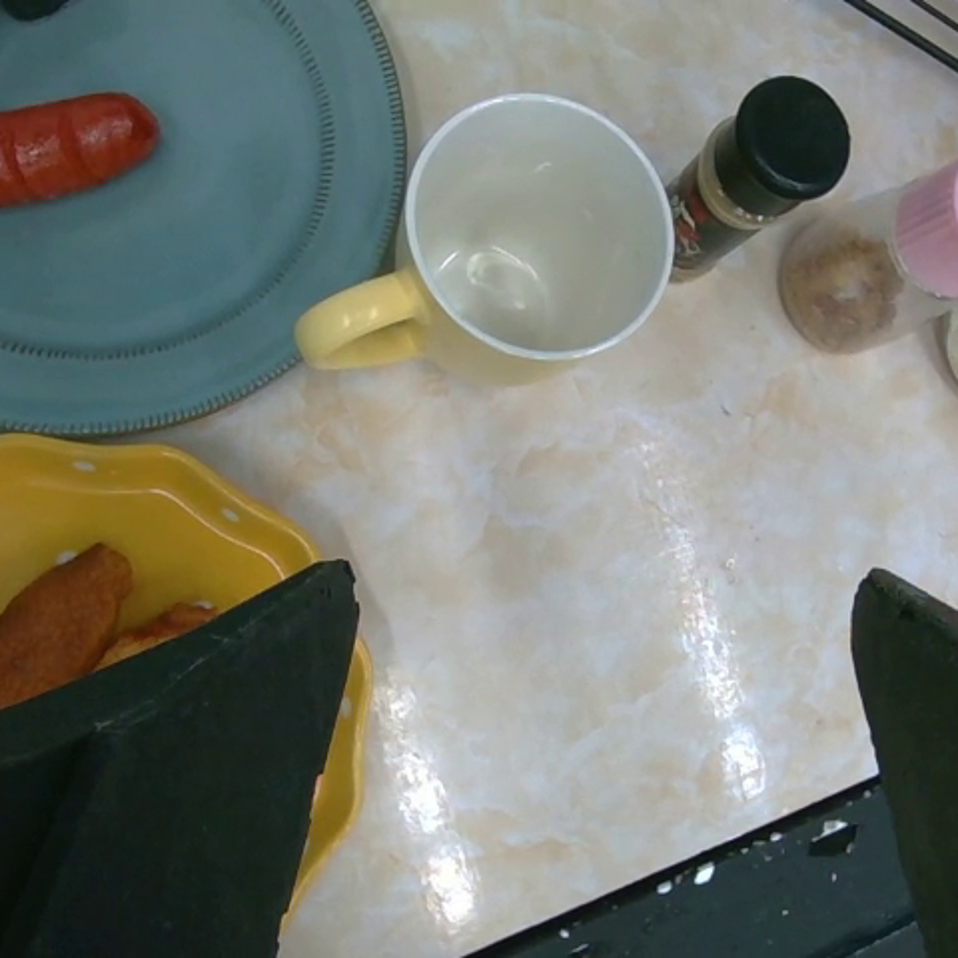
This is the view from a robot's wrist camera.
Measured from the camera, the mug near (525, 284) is 35 centimeters away.
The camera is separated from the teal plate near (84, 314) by 30 centimeters.
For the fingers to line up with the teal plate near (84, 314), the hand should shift 18 centimeters left.
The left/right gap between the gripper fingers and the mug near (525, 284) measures 3 centimeters left.
